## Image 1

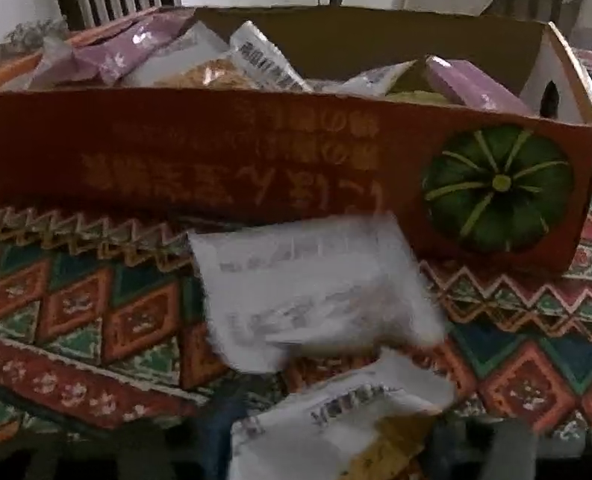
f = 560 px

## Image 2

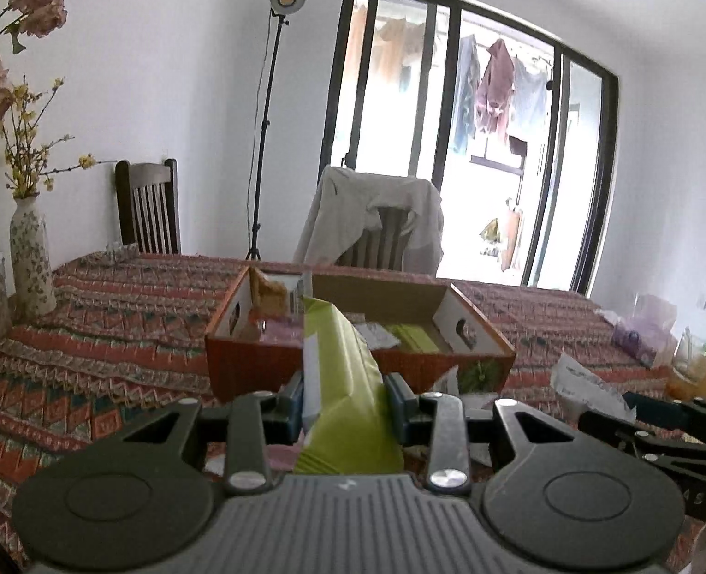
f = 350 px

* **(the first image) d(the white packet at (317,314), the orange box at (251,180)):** 82 mm
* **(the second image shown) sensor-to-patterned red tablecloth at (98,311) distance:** 439 mm
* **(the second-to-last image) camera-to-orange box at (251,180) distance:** 243 mm
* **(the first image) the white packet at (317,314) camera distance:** 185 mm
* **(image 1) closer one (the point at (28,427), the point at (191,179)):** the point at (28,427)
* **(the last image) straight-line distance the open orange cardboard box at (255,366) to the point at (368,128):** 2054 mm
